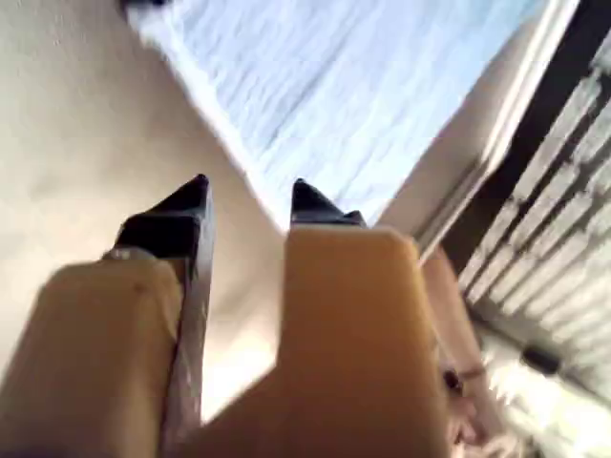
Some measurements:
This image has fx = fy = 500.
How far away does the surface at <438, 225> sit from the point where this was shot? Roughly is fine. 77 cm
